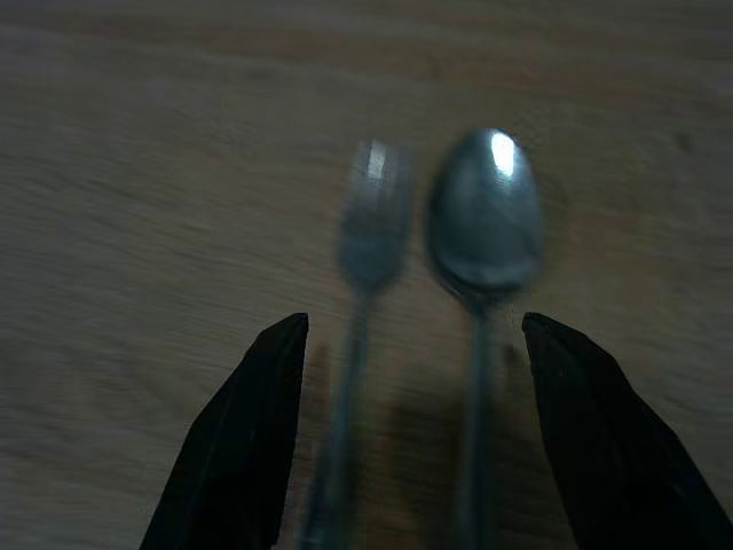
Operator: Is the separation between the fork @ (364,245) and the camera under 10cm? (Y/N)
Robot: N
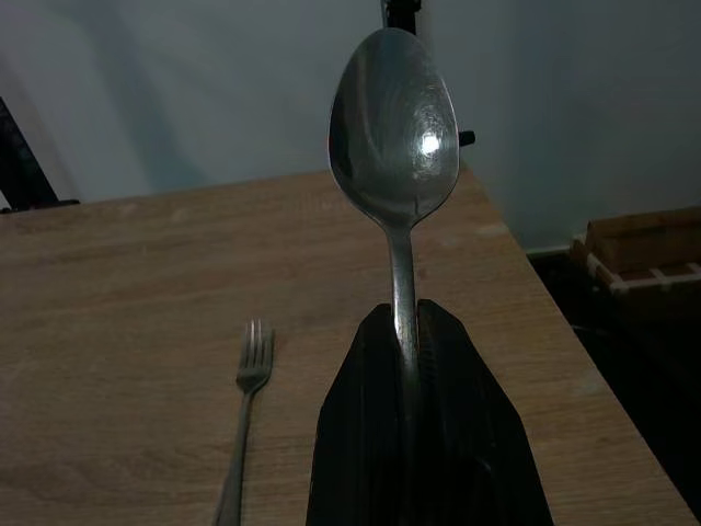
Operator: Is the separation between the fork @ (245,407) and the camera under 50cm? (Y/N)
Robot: Y
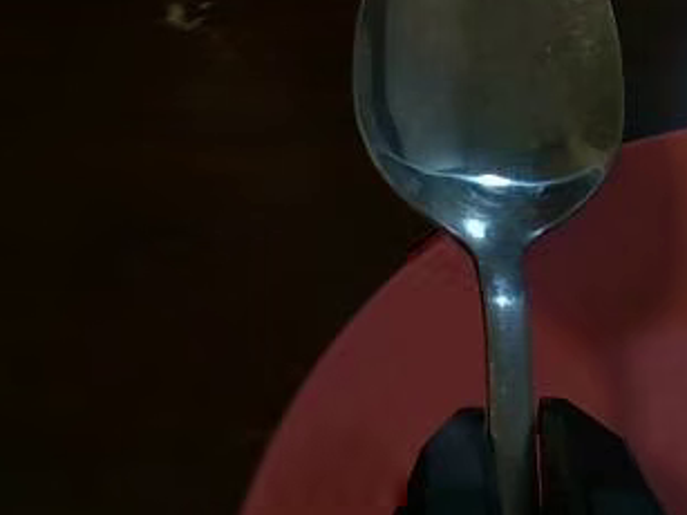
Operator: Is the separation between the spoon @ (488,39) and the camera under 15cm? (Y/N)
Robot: Y
